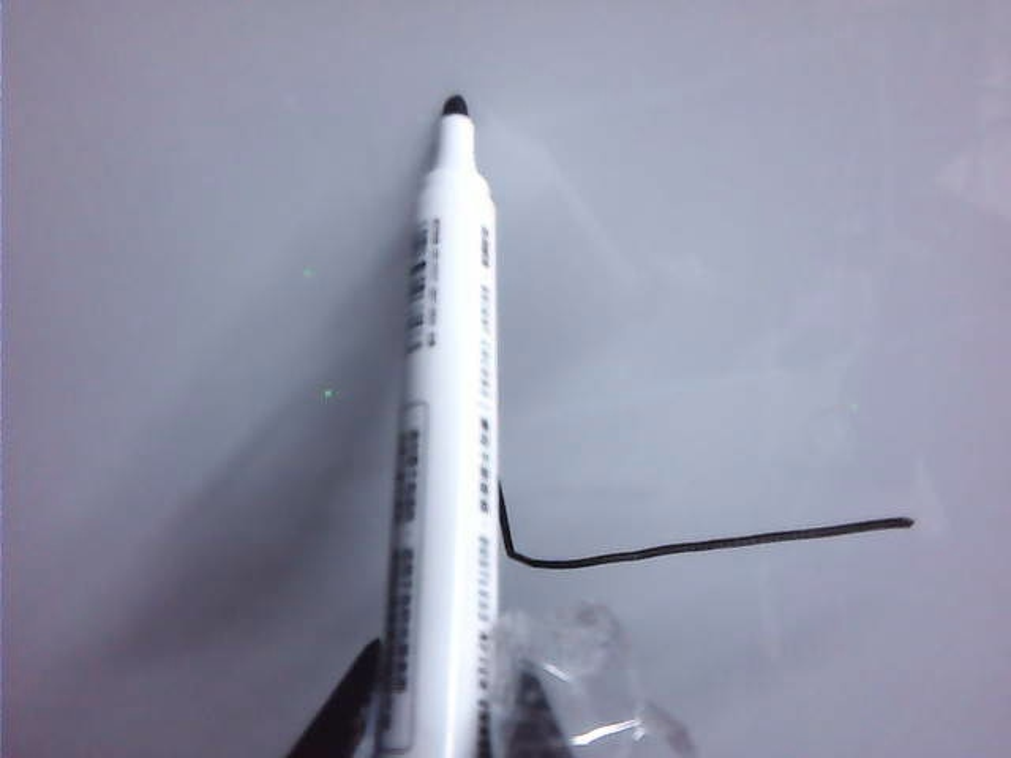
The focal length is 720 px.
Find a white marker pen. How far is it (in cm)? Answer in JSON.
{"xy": [444, 545], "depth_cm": 9.1}
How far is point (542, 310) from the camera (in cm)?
15.4
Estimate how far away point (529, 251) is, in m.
0.151
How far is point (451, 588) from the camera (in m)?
0.089
